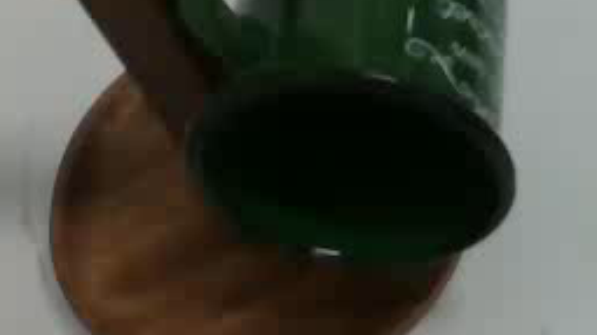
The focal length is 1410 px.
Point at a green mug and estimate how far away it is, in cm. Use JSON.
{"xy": [345, 137], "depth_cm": 45.1}
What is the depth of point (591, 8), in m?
0.52
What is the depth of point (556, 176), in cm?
49.0
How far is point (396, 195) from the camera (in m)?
0.43
